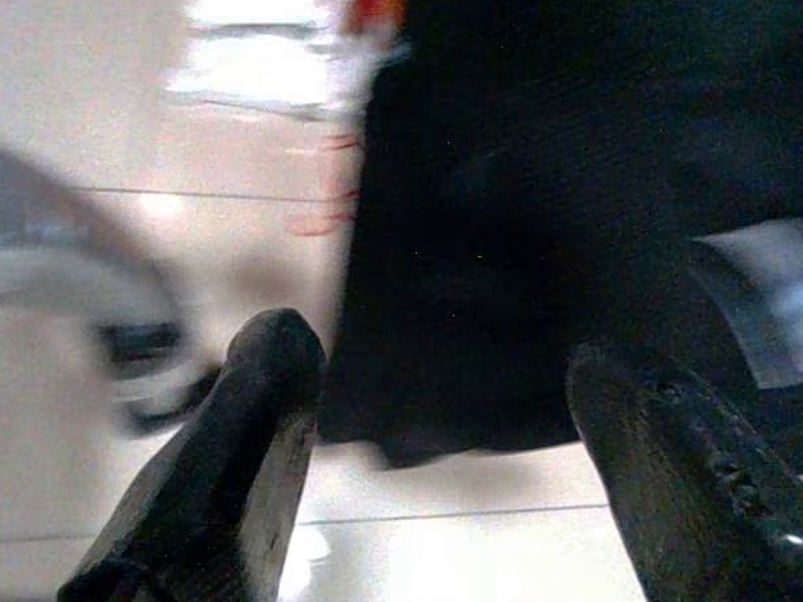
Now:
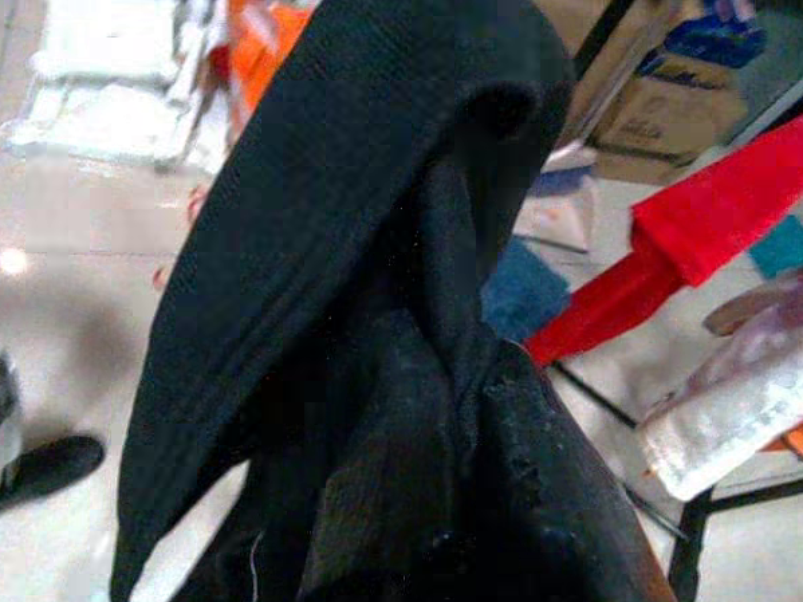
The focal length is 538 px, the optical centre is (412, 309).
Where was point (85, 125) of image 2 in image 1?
[236, 73]
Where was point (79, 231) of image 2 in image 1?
[232, 176]
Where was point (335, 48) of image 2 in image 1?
moved
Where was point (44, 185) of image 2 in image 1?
[202, 132]
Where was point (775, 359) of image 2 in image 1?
out of view
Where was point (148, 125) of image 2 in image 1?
[292, 71]
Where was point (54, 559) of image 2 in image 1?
hidden
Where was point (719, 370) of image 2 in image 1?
out of view
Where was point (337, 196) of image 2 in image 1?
moved
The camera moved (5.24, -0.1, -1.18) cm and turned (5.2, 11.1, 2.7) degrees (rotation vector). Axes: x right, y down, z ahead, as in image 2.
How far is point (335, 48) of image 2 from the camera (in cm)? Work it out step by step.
In image 1: it moved, so can't triangulate
Estimated depth ≈ 8.1 cm
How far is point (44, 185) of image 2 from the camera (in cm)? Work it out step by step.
In image 1: (202, 132)
Lens distortion: small
Corrected for the turn = (202, 132) rotated by (-5.2, -11.1, -2.7) degrees = (70, 183)
Parallax in x = 70 - 44 = 26 px
Pixels from centre = 70 - 412 = -342 px
Depth = (focal length * move right - pixels from centre * move ahead) / parallax = (538 * 5.24 - (-342) * (-1.18)) / 26 = (2819.12 - 403.56) / 26 = 2415.56 / 26 = 92.9 cm
